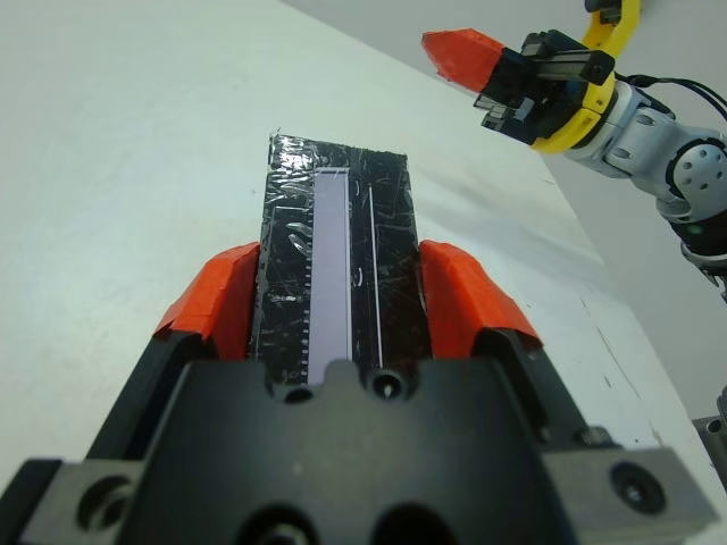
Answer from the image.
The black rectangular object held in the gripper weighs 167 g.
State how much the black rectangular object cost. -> I can't tell what the black rectangular object cost from the photo.
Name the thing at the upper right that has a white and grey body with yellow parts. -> It is a robot arm with a gripper on its end.
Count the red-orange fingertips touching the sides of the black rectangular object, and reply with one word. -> Two
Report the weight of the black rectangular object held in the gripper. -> The black rectangular object weighs 167 g.
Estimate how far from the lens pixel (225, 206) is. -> Close to 20.6 cm.
